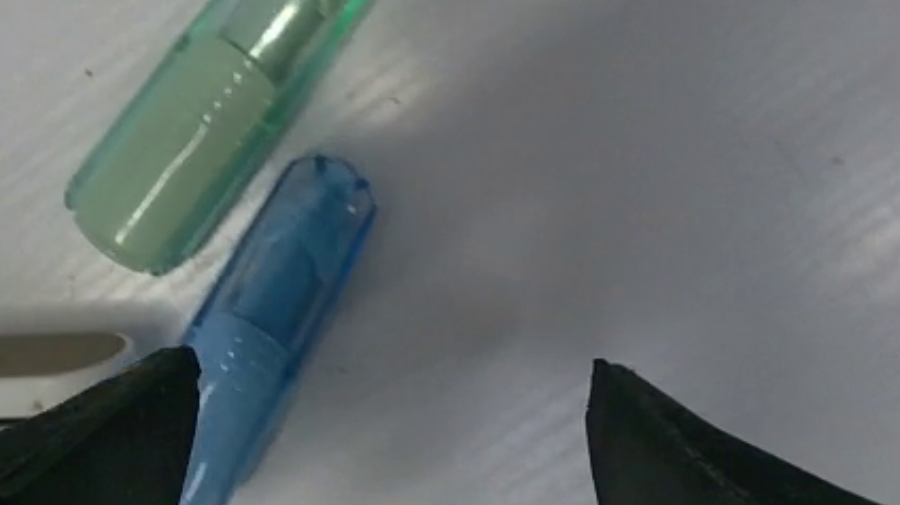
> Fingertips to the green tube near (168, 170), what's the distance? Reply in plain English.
5.8 cm in a straight line.
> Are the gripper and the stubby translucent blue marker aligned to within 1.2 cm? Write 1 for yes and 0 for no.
0
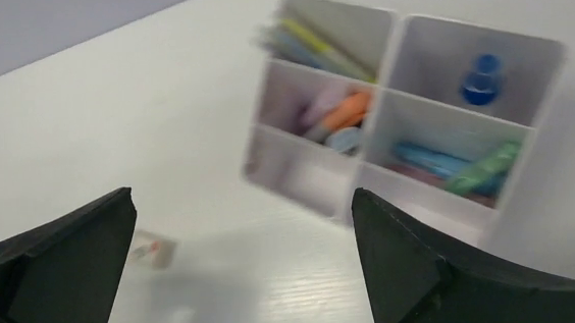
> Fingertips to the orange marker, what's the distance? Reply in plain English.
16.8 cm in a straight line.
